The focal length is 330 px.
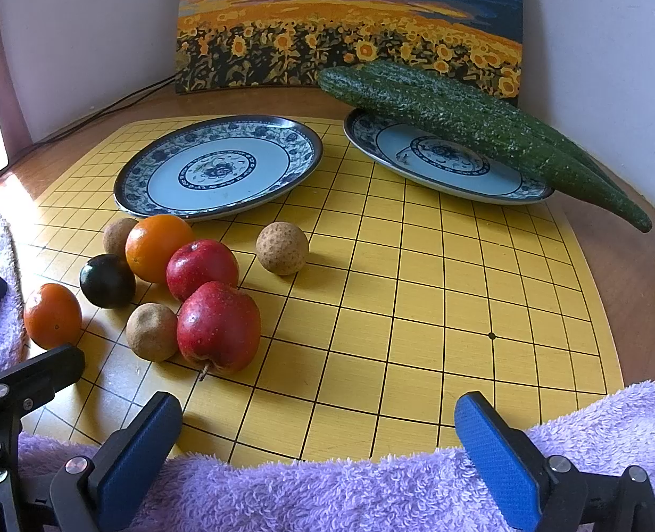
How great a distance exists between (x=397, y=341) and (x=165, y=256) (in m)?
0.11

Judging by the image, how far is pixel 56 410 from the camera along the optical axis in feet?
0.32

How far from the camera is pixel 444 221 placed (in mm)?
189

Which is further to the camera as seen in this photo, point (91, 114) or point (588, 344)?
point (91, 114)

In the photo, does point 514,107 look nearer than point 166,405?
No

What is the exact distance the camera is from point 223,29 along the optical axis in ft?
1.18

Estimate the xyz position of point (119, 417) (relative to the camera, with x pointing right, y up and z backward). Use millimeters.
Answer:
(-83, -58, -100)

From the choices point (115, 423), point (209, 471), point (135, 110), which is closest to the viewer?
point (209, 471)

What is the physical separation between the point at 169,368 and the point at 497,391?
0.444 feet

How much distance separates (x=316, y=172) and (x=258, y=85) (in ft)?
0.90

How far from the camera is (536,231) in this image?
191 mm

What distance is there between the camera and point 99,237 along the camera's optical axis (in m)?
0.17

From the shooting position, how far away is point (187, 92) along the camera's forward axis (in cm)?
40.7

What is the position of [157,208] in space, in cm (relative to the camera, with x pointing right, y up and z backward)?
(-10.5, 3.8, -18.3)

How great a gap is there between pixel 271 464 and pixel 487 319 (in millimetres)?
113

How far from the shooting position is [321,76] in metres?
0.26

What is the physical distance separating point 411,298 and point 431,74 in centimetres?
22.7

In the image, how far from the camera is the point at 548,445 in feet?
0.27

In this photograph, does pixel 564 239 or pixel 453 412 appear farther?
pixel 564 239

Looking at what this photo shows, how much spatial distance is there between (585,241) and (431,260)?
147mm

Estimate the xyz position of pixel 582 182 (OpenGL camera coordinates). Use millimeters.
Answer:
(174, 63, -169)

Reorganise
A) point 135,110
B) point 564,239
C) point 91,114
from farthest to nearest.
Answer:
1. point 91,114
2. point 135,110
3. point 564,239

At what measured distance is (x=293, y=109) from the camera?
0.33 meters
